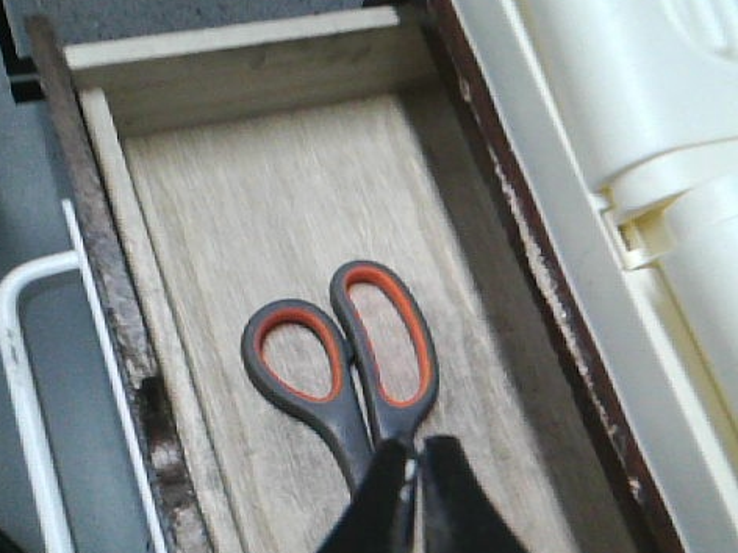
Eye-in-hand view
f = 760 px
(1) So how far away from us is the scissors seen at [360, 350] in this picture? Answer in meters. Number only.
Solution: 0.318
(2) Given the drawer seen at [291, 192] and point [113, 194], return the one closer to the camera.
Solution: point [113, 194]
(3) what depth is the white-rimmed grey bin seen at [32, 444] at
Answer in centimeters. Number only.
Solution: 25.3
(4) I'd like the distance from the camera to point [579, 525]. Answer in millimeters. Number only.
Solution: 311
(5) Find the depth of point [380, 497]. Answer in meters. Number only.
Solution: 0.092
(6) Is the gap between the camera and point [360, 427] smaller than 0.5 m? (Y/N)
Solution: Y
